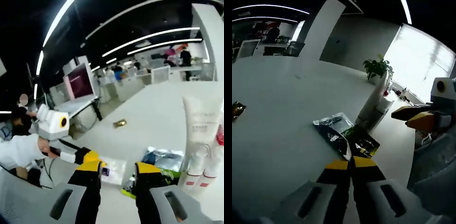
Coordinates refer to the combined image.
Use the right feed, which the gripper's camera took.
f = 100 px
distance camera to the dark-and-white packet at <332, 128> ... 25 centimetres
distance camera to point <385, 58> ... 215 centimetres
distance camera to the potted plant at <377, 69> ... 95 centimetres
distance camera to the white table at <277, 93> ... 26 centimetres
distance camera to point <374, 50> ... 223 centimetres
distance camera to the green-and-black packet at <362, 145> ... 24 centimetres
